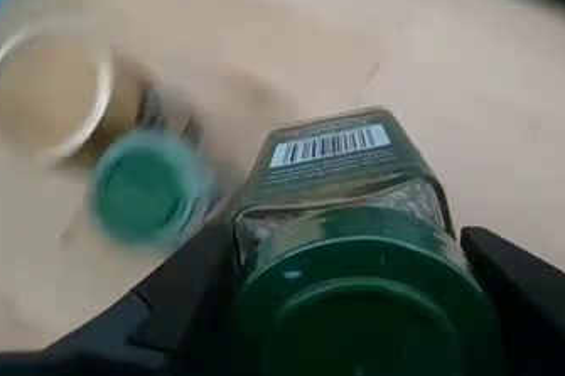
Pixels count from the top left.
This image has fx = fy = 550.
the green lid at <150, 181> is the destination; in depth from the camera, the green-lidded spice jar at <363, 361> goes farther
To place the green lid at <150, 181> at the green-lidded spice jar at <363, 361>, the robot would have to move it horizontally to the right in the image.
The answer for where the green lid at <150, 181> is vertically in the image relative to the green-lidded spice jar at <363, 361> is up.
